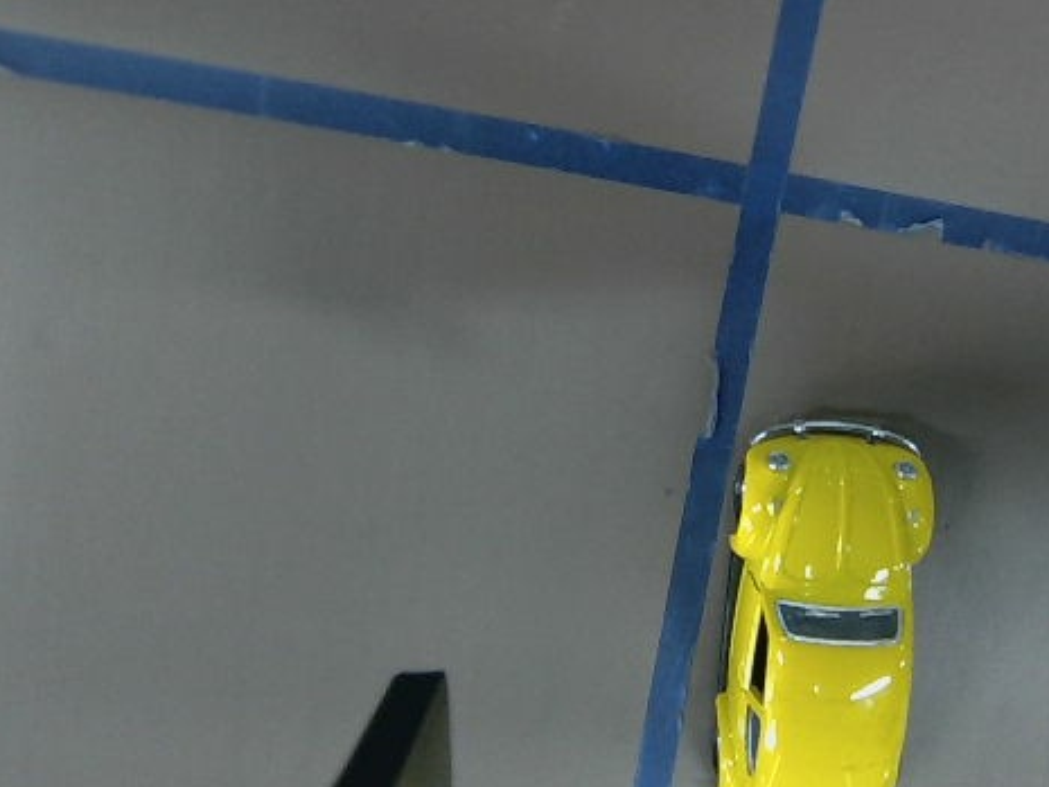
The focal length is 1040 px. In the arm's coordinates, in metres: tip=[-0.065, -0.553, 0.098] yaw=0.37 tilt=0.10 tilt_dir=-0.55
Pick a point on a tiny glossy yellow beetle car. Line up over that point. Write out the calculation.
Tiny glossy yellow beetle car: pixel (833, 492)
Going straight down, the gripper lands at: (692, 482)
Gap right in the image ≈ 0.029 m
Gap up in the image ≈ 0.007 m
Image right, in the arm's axes = (cos(yaw), sin(yaw)) = (cos(0.37), sin(0.37)) = (0.932, 0.362)
Image up, in the arm's axes = (-sin(yaw), cos(yaw)) = (-0.362, 0.932)
Move = gap right * image right + gap up * image up = 0.029 * (0.932, 0.362) + 0.007 * (-0.362, 0.932) = (0.024, 0.017) m
Target = tip + move = (-0.065, -0.553) + (0.024, 0.017) = (-0.041, -0.536) m
Distance to move = sqrt(0.024^2 + 0.017^2) = 0.029 m
Lined up before the move (within 0.02 m)? 0.029 >= 0.02, so no
